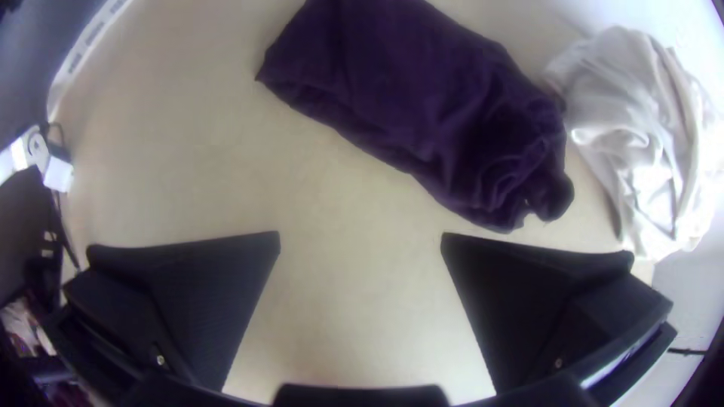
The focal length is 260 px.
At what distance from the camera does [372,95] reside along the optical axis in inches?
7.54

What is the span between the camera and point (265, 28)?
0.888ft

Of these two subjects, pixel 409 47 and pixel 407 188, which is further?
pixel 407 188

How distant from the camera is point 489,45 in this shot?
0.665 feet

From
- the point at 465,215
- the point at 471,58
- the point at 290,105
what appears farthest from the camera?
the point at 290,105

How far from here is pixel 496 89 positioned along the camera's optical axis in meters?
0.168

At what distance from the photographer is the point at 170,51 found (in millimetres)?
271

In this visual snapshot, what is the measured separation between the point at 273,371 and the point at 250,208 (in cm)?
15.7

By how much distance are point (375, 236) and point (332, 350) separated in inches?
4.30

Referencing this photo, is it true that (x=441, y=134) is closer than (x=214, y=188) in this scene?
Yes

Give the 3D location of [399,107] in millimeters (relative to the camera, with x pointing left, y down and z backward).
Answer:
(-27, -48, -185)

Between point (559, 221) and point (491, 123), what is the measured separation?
0.463 feet

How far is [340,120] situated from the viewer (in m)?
0.215

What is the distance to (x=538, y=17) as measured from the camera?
28.7cm

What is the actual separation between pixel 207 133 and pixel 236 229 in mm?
107

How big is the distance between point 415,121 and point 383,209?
0.077 meters

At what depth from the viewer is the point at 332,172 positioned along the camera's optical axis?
222mm

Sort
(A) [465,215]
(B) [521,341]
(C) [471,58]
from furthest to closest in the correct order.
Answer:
(A) [465,215], (C) [471,58], (B) [521,341]

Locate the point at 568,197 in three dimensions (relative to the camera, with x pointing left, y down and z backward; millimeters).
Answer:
(-150, 18, -145)

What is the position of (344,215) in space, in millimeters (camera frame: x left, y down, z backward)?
(15, 35, -212)

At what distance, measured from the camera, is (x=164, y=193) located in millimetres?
218

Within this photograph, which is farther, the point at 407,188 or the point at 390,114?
the point at 407,188
